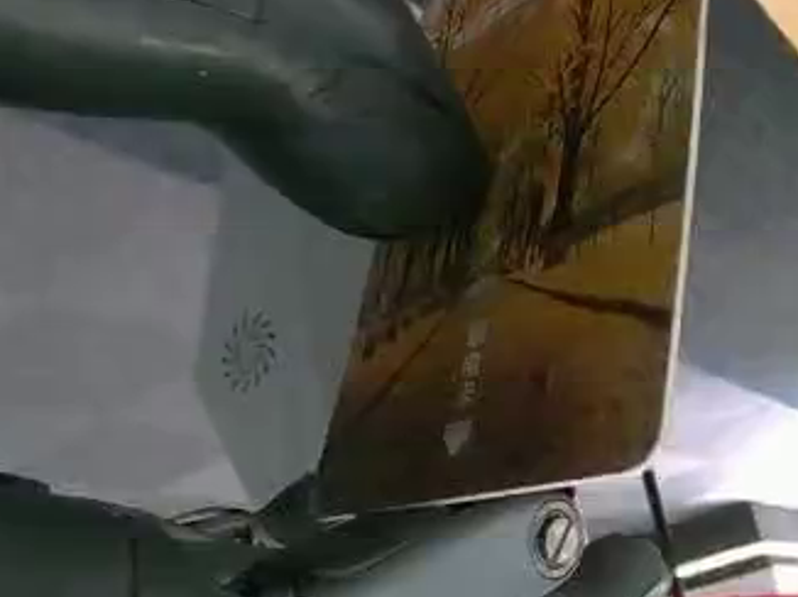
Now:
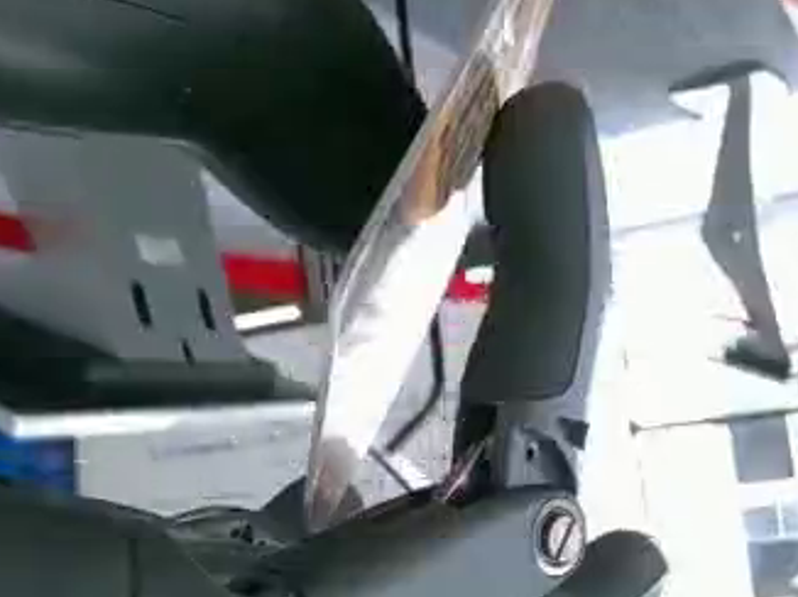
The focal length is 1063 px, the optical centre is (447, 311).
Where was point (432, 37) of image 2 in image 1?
hidden
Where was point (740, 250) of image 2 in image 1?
out of view
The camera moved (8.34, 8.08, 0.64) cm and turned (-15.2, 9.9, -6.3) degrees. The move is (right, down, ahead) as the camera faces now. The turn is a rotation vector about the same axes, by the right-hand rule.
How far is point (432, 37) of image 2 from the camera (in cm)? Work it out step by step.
Match in image 1: hidden, so can't triangulate
Depth by eye ≈ 304.7 cm
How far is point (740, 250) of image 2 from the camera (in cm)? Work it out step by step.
Match in image 1: out of view, so can't triangulate
Depth by eye ≈ 370.3 cm
